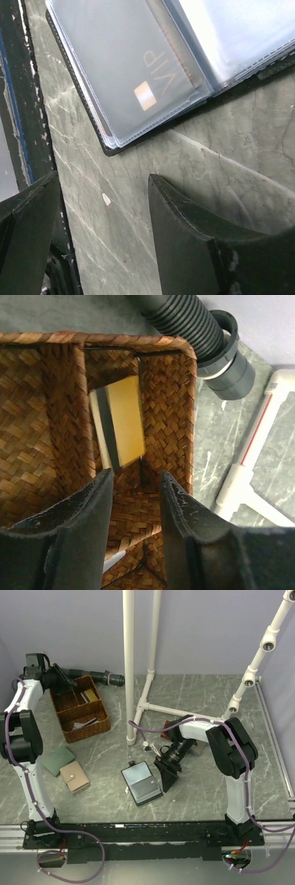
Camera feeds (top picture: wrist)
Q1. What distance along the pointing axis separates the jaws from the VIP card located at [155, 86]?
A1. Roughly 0.010 m.

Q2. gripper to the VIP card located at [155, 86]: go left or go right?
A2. Hmm, right.

